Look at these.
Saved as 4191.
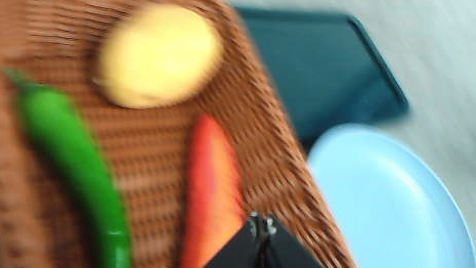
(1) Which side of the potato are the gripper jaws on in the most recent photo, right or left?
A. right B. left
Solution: A
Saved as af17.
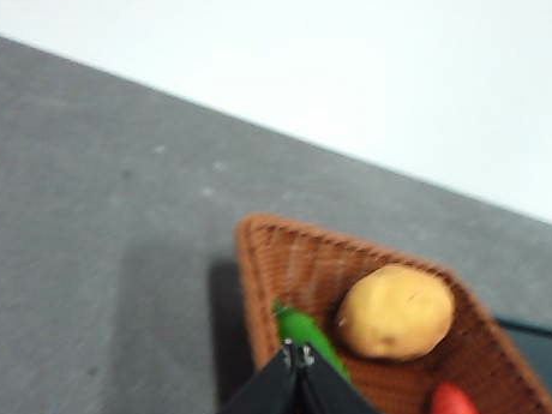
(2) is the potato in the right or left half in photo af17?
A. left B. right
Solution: B
